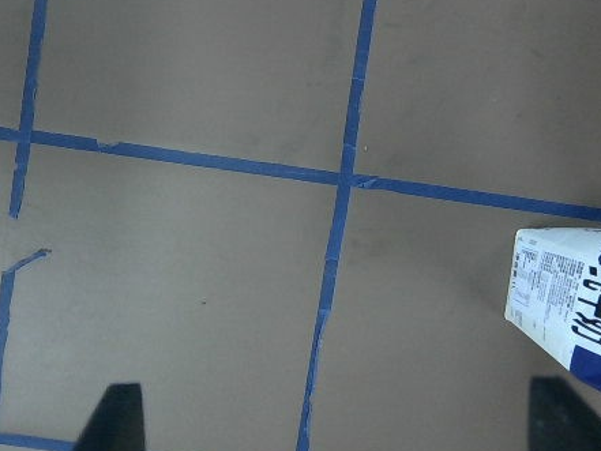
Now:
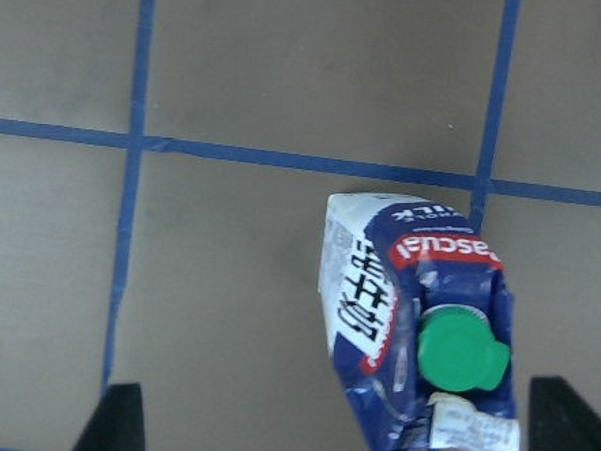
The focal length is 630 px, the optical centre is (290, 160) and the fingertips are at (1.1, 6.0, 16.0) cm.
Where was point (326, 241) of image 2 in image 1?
[524, 271]
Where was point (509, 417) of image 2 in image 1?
out of view
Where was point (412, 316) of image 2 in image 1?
out of view
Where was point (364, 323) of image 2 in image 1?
out of view
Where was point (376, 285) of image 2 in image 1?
out of view
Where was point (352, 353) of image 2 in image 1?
out of view
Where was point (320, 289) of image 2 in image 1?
[517, 314]
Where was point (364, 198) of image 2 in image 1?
[569, 231]
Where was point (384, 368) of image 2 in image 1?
out of view
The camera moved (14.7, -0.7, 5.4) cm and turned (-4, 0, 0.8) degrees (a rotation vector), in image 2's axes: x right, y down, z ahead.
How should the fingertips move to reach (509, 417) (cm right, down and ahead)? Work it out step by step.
Same point in image 1: out of view, so can't triangulate
Estimated depth ≈ 24.4 cm
Right of the camera = (x - centre x) × depth / focal length = (509 - 290) × 24.4 / 630 = 8.5 cm
Down from the camera = (y - centre y) × depth / focal length = (417 - 160) × 24.4 / 630 = 10.0 cm
Offset = (right, down, depth) - fingertips = (8.5, 10.0, 24.4) - (1.1, 6.0, 16.0) = (7.4, 4.0, 8.4) cm
If I closed now, would that point be between the fingertips? no
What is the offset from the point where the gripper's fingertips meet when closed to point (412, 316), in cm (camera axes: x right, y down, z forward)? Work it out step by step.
Same point in image 1: out of view, so can't triangulate
Estimated depth ≈ 25.2 cm
Right of the camera = (x - centre x) × depth / focal length = (412 - 290) × 25.2 / 630 = 4.9 cm
Down from the camera = (y - centre y) × depth / focal length = (316 - 160) × 25.2 / 630 = 6.2 cm
Offset = (right, down, depth) - fingertips = (4.9, 6.2, 25.2) - (1.1, 6.0, 16.0) = (3.8, 0.2, 9.2) cm
If I closed now, would that point be between the fingertips? no
